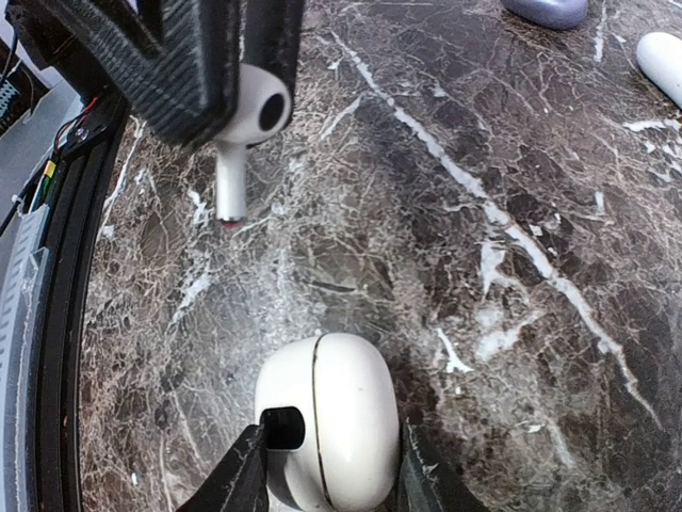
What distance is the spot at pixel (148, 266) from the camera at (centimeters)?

About 17.2cm

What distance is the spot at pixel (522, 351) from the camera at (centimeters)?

About 10.5cm

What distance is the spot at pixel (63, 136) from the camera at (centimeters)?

About 29.8cm

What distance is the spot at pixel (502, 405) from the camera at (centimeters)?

About 10.0cm

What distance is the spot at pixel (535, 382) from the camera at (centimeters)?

About 9.9cm

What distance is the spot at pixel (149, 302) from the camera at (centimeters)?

About 16.1cm

